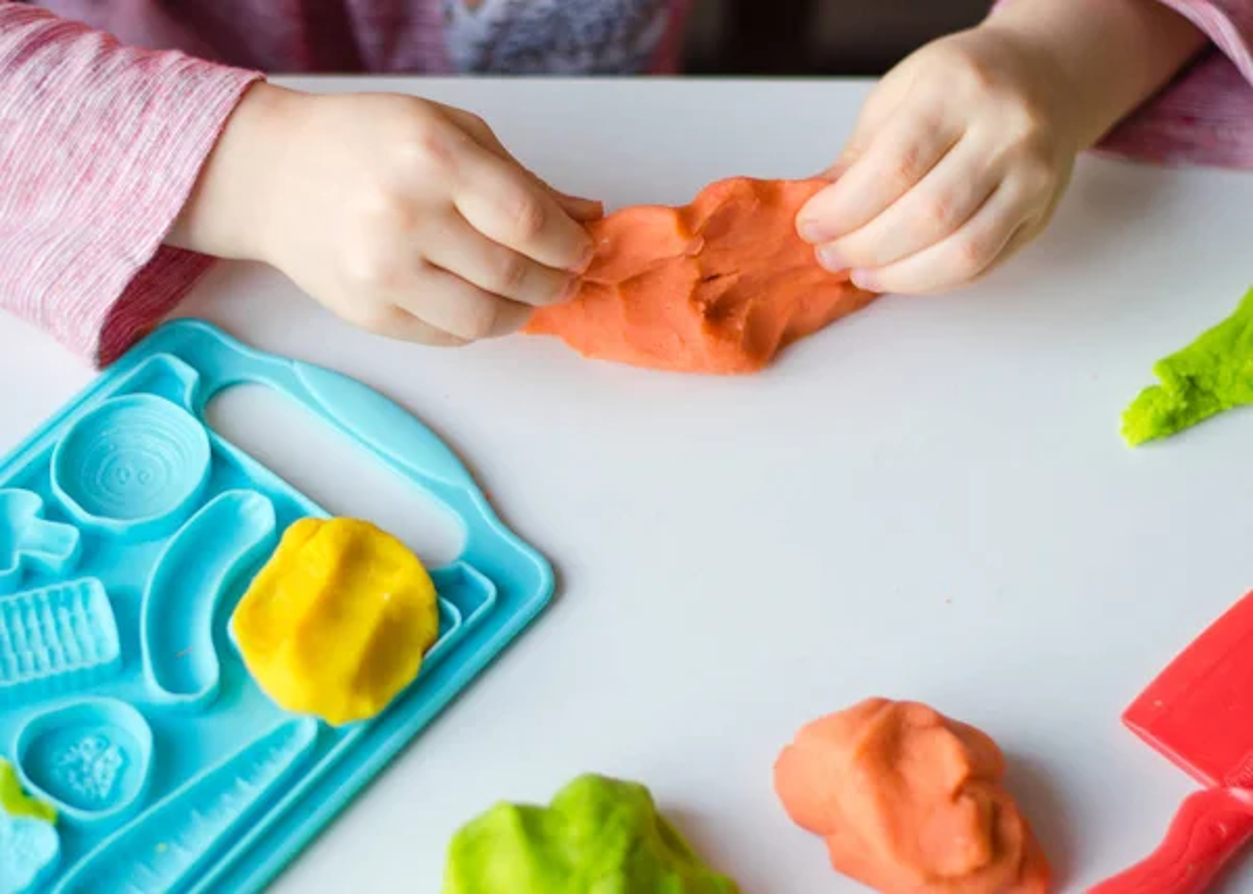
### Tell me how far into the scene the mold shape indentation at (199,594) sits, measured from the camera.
46.7 centimeters.

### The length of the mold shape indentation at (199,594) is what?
5.2 centimeters.

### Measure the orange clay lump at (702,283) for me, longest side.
8.5 centimeters.

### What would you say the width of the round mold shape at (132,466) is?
3.8 centimeters.

